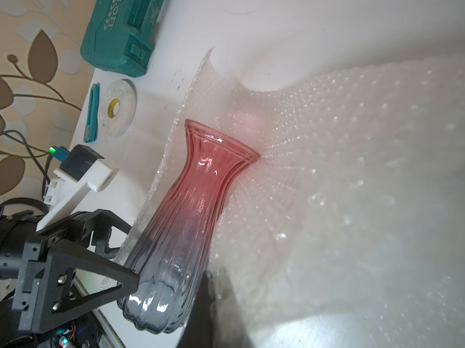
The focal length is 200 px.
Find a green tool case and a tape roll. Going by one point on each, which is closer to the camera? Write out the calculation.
Green tool case: at (117, 45), depth: about 37.7 cm
Tape roll: at (117, 104), depth: about 43.7 cm
Compare the depths: 37.7 < 43.7
Answer: green tool case
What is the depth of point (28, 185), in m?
0.549
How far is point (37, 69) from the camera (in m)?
0.492
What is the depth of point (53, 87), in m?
0.527
